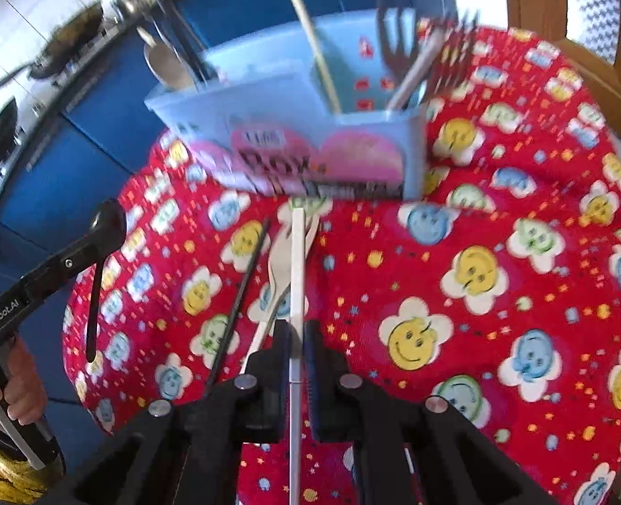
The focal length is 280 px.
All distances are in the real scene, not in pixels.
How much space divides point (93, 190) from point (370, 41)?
797 millimetres

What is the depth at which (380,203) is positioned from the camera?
183mm

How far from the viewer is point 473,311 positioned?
0.131m

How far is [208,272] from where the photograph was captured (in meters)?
0.211

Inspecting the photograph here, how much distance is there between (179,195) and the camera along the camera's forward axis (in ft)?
0.888

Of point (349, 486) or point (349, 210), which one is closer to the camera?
point (349, 486)

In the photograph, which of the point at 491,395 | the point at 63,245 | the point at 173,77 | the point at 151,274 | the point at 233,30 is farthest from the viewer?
the point at 63,245

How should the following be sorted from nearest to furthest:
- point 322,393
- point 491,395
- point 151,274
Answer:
1. point 322,393
2. point 491,395
3. point 151,274

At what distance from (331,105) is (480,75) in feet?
0.663

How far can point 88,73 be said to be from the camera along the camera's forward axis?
0.396 m

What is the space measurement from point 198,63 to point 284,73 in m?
0.126

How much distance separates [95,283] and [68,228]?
73.2 centimetres

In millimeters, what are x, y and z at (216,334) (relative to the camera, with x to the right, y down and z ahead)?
(-66, 58, 183)

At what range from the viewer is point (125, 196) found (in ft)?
1.065

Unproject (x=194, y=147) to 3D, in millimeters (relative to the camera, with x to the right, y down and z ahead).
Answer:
(-92, -84, 198)

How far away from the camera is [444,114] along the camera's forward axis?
191mm

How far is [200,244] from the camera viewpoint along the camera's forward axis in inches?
8.95

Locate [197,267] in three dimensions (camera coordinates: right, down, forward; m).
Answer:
(-0.094, 0.012, 0.218)

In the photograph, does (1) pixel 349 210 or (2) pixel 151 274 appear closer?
(1) pixel 349 210

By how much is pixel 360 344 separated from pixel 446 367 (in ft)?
0.164

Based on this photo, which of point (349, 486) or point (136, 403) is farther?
point (136, 403)

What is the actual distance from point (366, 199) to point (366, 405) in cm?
14.7

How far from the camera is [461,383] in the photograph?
118mm
